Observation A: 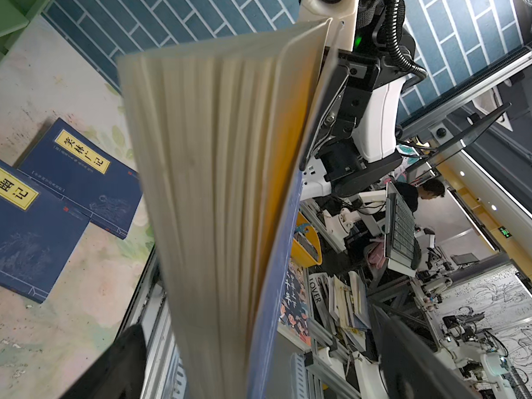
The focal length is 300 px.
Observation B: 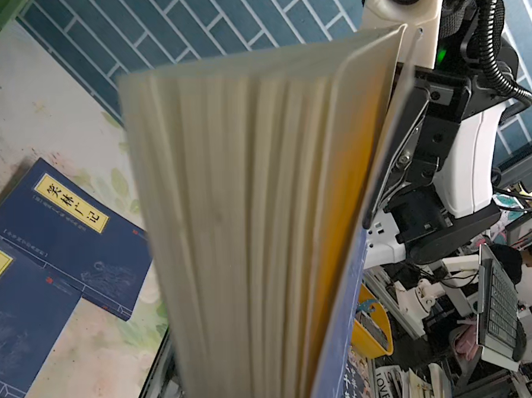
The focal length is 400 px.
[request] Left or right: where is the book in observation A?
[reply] left
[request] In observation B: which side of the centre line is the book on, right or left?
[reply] left
